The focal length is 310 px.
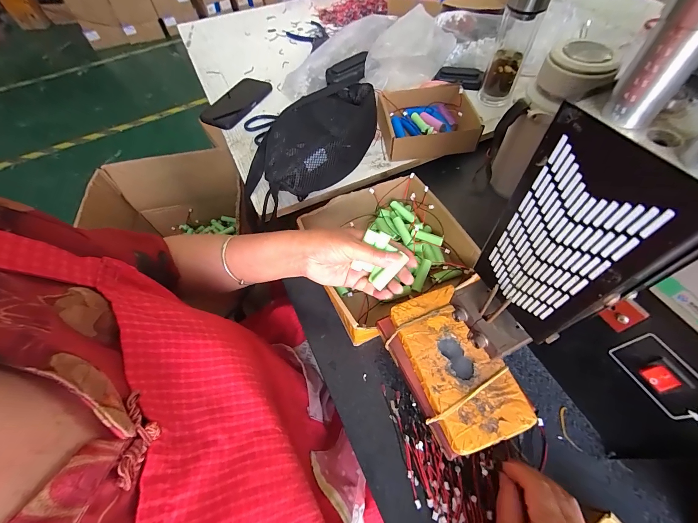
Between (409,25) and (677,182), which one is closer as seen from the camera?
(677,182)

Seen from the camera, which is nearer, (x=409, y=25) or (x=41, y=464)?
(x=41, y=464)

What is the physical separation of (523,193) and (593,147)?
1.64 inches

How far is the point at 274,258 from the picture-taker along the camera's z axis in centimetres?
35.1

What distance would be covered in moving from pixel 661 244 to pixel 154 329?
285 millimetres

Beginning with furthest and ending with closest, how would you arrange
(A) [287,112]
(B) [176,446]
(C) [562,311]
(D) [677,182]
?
(A) [287,112]
(B) [176,446]
(C) [562,311]
(D) [677,182]

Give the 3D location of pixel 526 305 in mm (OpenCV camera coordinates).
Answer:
(111, 28, 192)

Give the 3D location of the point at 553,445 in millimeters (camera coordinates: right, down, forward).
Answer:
(232, 209, 348)

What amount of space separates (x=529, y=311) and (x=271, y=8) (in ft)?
3.829

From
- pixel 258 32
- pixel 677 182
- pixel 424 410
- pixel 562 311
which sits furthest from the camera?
pixel 258 32

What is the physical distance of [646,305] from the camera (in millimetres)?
241

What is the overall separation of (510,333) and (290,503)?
207mm

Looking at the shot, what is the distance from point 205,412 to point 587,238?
10.08 inches

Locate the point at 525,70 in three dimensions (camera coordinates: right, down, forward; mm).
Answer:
(375, -408, 652)

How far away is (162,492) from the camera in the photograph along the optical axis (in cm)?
16.6

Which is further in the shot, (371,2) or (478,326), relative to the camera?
(371,2)

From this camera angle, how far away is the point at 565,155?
0.131 m

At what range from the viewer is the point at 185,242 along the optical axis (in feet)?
1.245

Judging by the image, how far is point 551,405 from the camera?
0.368 meters

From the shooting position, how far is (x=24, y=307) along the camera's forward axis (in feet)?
0.564

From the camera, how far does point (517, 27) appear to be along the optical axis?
597 mm

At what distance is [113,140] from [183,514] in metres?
2.557

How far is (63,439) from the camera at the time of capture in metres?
0.144
